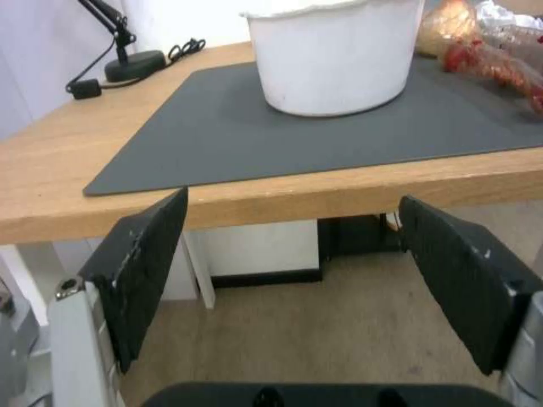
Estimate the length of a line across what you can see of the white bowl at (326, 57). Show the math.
Actual size: about 18.5 cm
Edge pixels: (255, 57), (412, 57)
Size in pixels = 412 - 255 = 157 px
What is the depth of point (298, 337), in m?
1.062
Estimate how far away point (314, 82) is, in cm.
31.5
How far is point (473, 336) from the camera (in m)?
0.083
